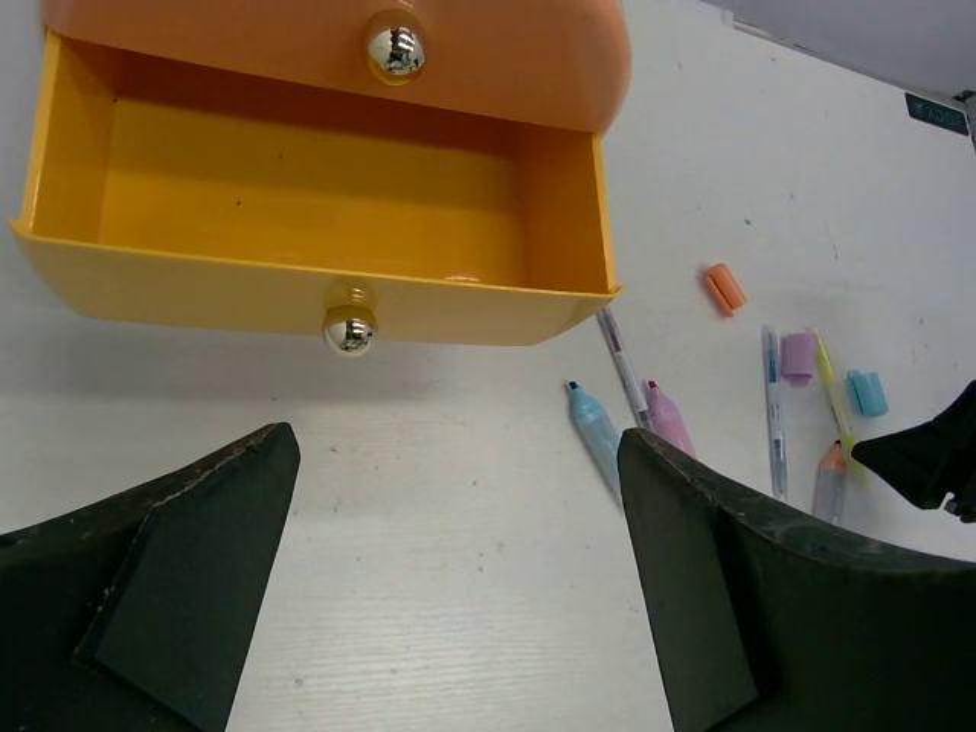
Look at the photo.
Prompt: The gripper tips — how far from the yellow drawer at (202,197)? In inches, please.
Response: 7.8 inches.

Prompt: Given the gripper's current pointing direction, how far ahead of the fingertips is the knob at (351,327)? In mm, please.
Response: 86 millimetres.

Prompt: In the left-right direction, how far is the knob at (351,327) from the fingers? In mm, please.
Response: 46 millimetres left.

